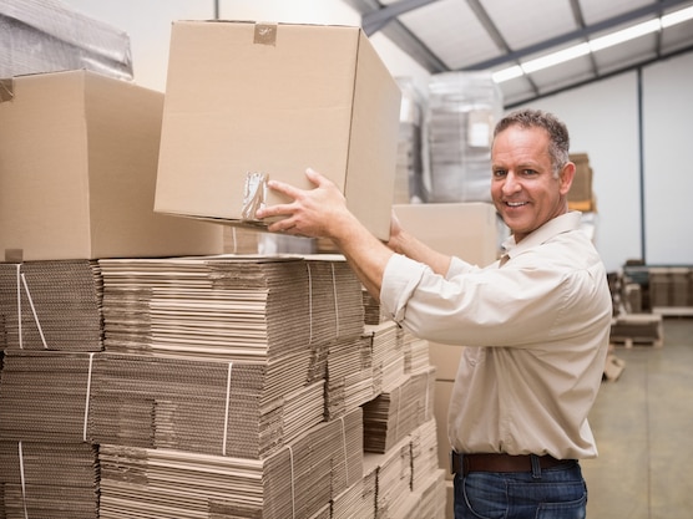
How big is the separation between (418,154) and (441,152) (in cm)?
22

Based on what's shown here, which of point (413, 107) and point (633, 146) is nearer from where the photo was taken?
point (413, 107)

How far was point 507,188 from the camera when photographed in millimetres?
2321

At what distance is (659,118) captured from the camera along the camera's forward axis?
16.0 m

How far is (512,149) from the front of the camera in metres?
2.32

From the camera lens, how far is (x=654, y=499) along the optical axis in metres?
5.25

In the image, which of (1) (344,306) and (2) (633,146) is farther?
(2) (633,146)

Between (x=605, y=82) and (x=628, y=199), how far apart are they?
2885 mm

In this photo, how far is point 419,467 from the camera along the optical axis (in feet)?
11.8

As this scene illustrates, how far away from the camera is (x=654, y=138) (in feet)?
52.8

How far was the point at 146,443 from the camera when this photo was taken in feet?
6.94

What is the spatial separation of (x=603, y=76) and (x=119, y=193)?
53.4ft

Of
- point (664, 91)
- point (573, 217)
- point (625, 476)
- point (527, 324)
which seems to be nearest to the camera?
point (527, 324)

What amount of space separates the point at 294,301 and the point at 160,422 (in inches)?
21.6

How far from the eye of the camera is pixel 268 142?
75.2 inches

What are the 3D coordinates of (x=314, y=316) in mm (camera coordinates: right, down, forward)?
(-108, 195, 2325)

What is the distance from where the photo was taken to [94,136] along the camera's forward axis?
2114 millimetres

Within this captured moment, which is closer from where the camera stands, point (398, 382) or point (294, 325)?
point (294, 325)

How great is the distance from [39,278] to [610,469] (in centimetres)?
523

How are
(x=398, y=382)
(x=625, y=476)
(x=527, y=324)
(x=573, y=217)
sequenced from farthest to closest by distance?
(x=625, y=476), (x=398, y=382), (x=573, y=217), (x=527, y=324)

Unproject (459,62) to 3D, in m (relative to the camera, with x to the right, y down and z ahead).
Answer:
(1.85, -3.22, 11.17)

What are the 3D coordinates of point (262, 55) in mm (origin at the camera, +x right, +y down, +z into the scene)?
(-233, -567, 1904)

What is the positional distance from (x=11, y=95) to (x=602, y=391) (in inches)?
316
